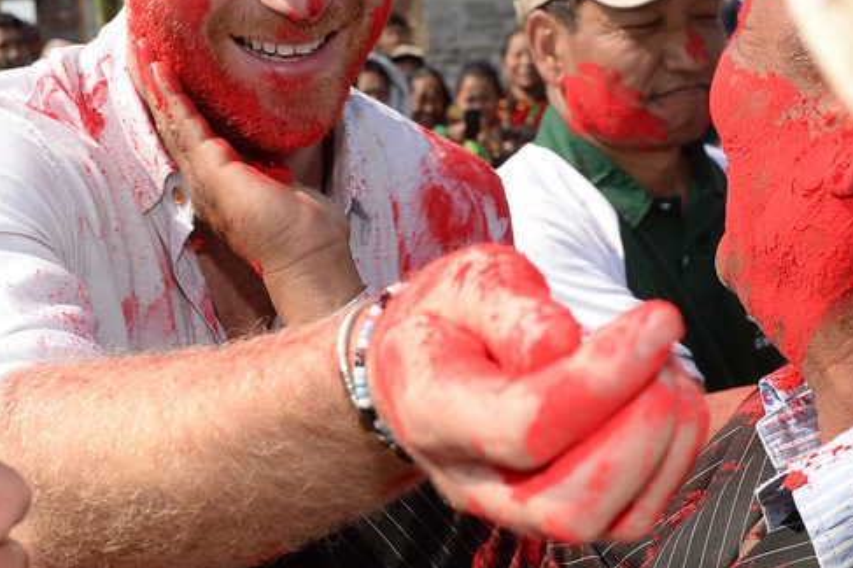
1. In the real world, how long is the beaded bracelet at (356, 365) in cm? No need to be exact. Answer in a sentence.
Taking its longest dimension, the beaded bracelet at (356, 365) measures about 6 centimetres.
